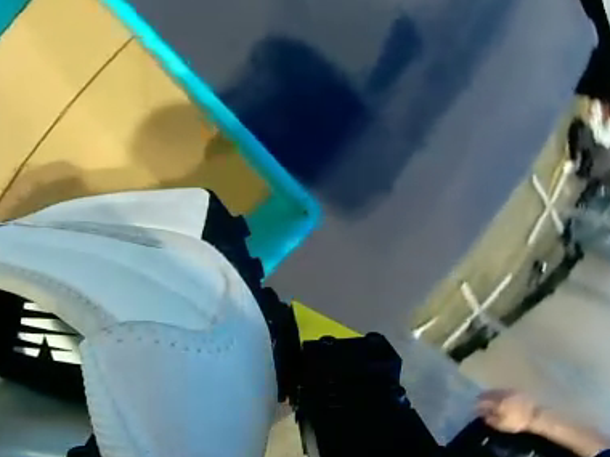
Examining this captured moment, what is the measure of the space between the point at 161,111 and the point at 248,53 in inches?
4.06

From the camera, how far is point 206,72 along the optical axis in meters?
0.293

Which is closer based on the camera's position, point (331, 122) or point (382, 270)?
point (331, 122)

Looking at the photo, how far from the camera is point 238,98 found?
0.307 meters

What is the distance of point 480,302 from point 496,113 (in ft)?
4.410

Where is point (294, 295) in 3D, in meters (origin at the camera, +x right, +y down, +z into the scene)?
(-0.010, 0.075, 0.371)

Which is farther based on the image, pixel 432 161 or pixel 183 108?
pixel 432 161

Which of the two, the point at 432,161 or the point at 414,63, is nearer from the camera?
the point at 414,63

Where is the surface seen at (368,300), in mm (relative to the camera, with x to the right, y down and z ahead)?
(76, 87, 394)

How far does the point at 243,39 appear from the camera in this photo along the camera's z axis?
29.2cm

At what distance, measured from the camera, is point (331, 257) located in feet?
1.211

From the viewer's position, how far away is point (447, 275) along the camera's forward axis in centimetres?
41.3

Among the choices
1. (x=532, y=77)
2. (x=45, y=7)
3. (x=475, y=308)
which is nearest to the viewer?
(x=45, y=7)

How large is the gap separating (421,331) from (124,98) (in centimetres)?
146.5

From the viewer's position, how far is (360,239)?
1.218ft

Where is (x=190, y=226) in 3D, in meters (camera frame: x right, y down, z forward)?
(-0.036, 0.000, 0.103)

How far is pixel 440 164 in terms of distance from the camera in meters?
0.372

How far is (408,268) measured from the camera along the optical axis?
396mm

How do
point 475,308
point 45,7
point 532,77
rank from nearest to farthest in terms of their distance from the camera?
point 45,7 → point 532,77 → point 475,308

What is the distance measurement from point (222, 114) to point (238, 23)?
0.177m

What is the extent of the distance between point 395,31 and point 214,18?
199 millimetres

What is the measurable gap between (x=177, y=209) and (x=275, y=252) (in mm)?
99

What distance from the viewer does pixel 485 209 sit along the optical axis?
403mm
